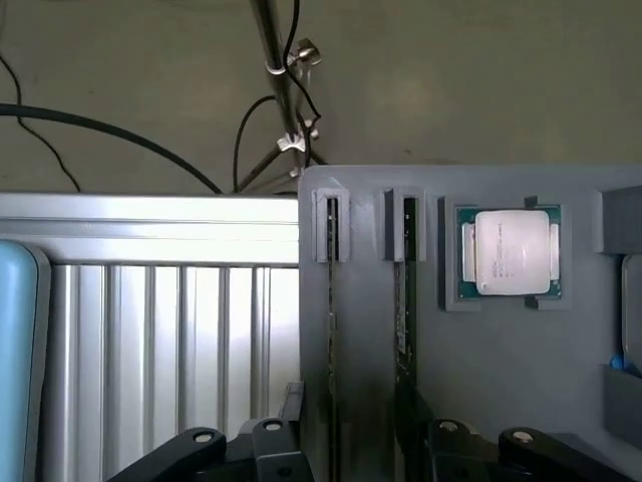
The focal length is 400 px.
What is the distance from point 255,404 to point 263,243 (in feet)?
0.29

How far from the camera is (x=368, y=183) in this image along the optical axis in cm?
20.4

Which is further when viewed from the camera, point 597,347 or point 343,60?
point 343,60

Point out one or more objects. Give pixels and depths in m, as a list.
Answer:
- CPU [511,252]: 0.194 m
- grey holder tray [502,382]: 0.208 m

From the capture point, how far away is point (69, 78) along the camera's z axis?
1.05 m

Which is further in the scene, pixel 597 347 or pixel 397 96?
pixel 397 96

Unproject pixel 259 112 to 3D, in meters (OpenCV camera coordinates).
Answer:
(-0.164, -0.356, 1.059)

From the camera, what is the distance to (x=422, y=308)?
0.677 ft

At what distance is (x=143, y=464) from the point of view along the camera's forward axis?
0.273 feet

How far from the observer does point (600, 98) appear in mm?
1085

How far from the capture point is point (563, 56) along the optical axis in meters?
1.08

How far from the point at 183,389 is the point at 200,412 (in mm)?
16

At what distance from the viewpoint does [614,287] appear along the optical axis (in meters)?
0.21

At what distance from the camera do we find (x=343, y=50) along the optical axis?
106.3 centimetres

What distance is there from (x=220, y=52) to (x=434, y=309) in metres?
1.07

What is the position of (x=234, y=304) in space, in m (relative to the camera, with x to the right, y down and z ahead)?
(-0.047, 0.032, 0.214)

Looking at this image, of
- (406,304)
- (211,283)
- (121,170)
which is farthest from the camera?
(121,170)

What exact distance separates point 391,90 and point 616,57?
2.102 feet
